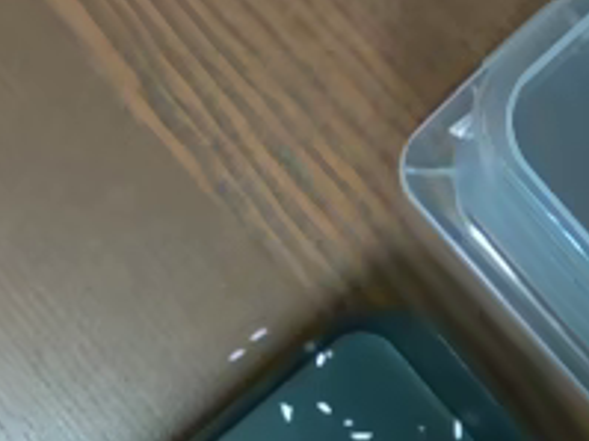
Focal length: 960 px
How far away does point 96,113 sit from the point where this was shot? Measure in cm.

35.3cm

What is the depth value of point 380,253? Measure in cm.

35.4cm

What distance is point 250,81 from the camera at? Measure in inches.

14.1in

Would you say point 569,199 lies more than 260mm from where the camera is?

yes

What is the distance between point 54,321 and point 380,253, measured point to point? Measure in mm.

121mm

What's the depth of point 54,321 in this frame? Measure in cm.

34.4cm

